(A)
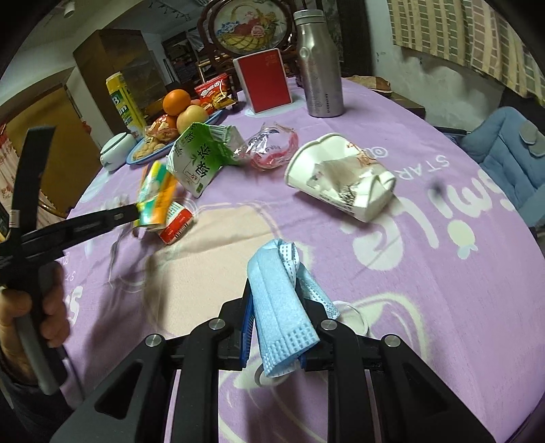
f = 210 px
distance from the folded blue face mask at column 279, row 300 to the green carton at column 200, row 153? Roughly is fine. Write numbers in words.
Twenty-four centimetres.
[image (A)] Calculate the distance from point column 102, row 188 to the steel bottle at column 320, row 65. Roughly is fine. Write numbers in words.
Sixty-four centimetres.
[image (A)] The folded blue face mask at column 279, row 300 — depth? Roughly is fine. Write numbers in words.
Nine centimetres.
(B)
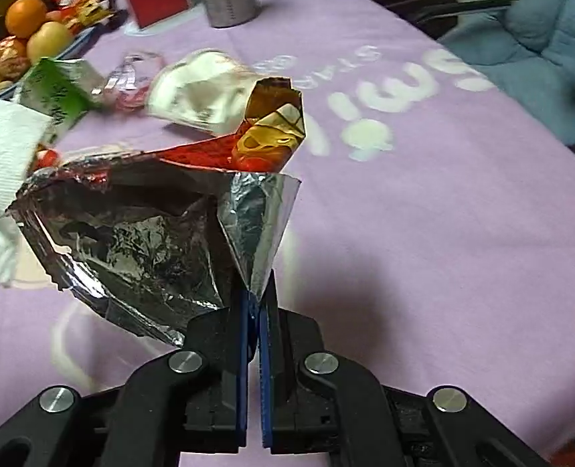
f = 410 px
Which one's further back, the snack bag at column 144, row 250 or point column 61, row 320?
Point column 61, row 320.
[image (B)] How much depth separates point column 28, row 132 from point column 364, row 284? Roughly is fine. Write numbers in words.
Seven centimetres.
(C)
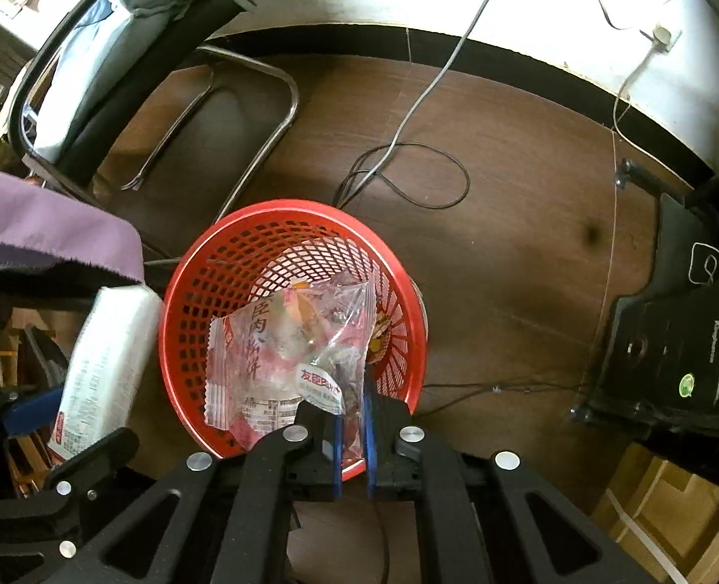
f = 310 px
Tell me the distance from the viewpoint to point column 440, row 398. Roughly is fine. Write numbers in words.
Fifty-seven centimetres.
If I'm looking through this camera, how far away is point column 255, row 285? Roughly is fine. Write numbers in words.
Twenty-nine centimetres.
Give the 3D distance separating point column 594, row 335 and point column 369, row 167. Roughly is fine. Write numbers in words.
Sixty-two centimetres.
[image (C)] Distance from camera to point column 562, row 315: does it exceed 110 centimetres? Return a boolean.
False
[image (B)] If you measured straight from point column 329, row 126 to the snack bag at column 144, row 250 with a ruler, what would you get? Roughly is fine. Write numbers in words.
Twenty-three centimetres.
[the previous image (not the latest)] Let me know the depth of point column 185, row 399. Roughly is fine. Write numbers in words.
Eight centimetres.
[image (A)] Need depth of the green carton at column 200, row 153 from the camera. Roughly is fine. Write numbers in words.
Twenty-six centimetres.
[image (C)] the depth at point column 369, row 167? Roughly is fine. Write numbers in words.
Sixty-five centimetres.
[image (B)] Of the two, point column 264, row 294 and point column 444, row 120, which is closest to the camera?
Point column 264, row 294.
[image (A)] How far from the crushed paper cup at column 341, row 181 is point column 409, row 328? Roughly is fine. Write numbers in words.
Thirteen centimetres.
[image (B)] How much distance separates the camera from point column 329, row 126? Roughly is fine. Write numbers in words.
Thirty-one centimetres.
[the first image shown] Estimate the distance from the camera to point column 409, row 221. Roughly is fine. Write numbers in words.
Sixteen centimetres.
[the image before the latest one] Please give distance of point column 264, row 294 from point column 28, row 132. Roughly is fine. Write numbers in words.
Twelve centimetres.
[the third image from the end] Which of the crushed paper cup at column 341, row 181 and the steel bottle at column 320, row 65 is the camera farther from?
The steel bottle.
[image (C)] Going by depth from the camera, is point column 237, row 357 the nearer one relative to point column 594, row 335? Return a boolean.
True
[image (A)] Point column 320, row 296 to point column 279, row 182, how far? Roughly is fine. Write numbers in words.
Fifteen centimetres.
